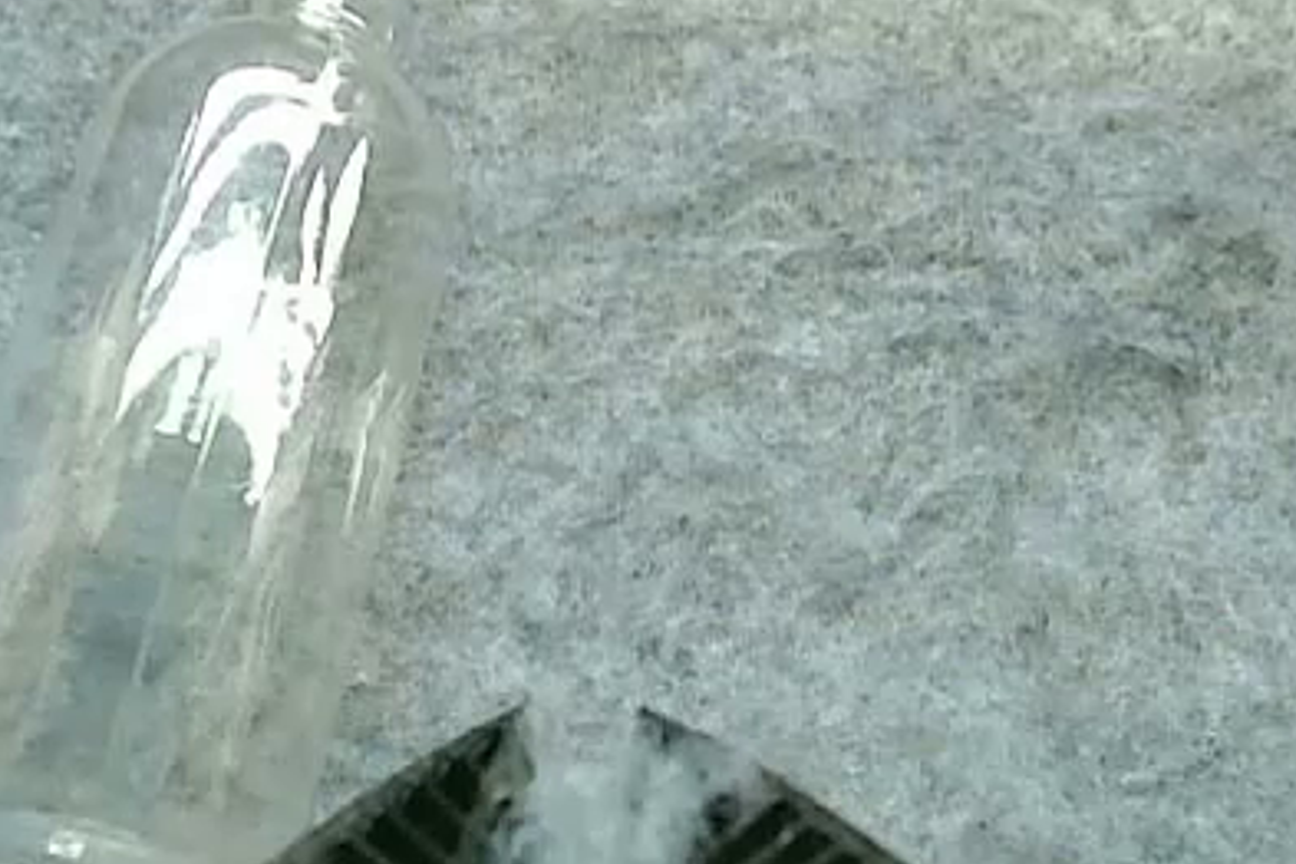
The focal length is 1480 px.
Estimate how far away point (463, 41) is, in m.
0.206
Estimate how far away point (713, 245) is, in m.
0.196
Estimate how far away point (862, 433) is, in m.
0.186
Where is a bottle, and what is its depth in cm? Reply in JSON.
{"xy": [107, 710], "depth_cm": 16.7}
